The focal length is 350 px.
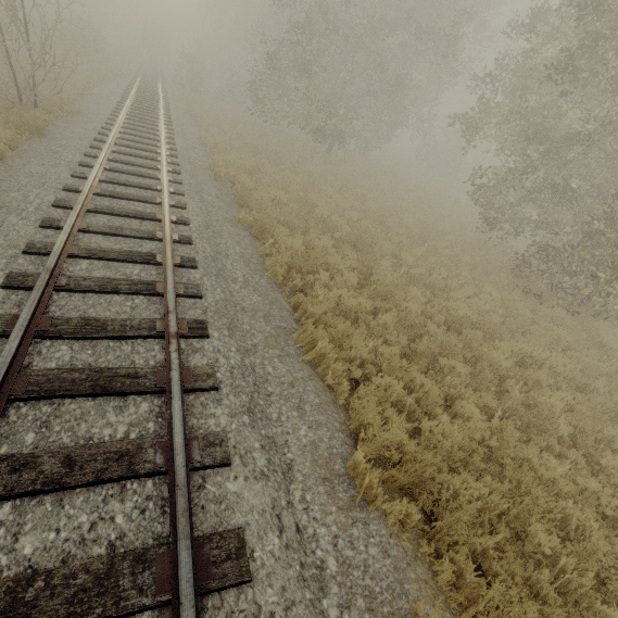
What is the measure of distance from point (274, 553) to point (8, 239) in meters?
6.12

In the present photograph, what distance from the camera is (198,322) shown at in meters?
5.01

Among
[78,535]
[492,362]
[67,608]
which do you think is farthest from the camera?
[492,362]

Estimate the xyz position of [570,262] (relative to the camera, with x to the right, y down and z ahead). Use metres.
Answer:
(7.99, -1.41, 10.49)

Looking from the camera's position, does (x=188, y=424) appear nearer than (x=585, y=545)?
Yes

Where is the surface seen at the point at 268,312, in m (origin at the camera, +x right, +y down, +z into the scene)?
(-0.69, 0.07, 6.10)

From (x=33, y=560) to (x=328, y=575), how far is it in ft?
7.28

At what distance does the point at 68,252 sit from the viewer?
18.4 feet

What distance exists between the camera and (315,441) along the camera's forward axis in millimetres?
4040

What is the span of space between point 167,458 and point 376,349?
14.4 feet

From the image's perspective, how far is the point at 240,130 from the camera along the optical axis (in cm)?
2321

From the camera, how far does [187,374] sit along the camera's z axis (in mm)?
4115

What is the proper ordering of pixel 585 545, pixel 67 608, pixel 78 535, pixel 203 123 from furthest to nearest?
pixel 203 123 → pixel 585 545 → pixel 78 535 → pixel 67 608

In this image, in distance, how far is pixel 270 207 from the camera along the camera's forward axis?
11623 mm

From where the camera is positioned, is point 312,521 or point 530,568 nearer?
point 312,521

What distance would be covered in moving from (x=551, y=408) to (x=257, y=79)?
75.9 ft

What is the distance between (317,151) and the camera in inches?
982

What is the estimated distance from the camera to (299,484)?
3.53 m

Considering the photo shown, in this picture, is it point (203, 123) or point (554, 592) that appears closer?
point (554, 592)

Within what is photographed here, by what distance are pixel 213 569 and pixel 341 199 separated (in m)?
13.7

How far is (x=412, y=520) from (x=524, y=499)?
5.70 ft

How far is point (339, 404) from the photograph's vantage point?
16.4 ft
